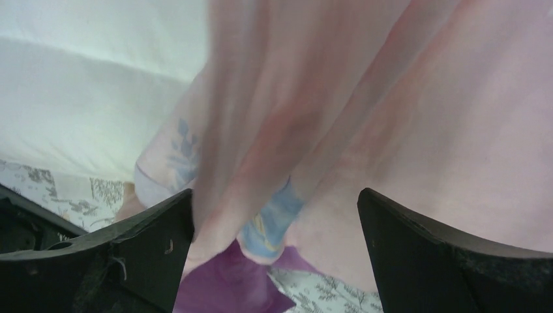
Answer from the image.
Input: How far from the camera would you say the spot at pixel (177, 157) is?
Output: ~6.4 inches
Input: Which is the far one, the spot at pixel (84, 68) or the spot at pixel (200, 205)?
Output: The spot at pixel (84, 68)
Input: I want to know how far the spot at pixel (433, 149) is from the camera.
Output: ~6.7 inches
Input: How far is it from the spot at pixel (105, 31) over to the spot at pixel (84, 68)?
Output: ~1.2 inches
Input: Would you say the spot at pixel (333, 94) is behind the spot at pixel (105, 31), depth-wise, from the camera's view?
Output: No
